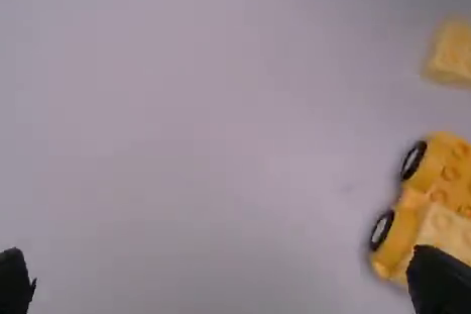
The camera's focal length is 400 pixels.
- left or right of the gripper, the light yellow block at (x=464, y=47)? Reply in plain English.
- Aligning the TCP with the light yellow block at (x=464, y=47) requires a shift to the right.
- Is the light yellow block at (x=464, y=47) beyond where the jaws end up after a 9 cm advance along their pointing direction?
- Yes.
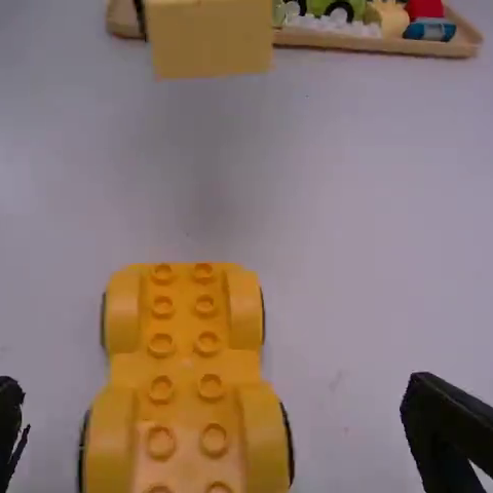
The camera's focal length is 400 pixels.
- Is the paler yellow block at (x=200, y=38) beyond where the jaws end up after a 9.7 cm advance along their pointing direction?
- No.
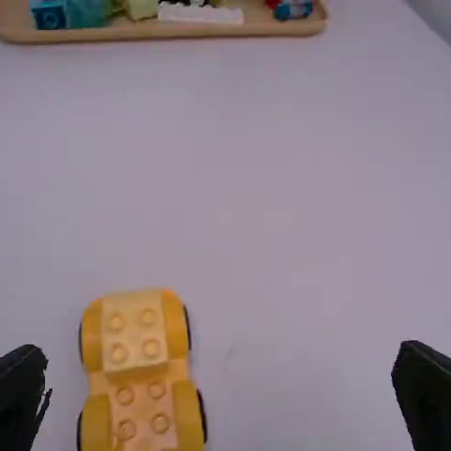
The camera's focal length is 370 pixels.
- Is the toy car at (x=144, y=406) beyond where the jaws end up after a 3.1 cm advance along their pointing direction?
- Yes.
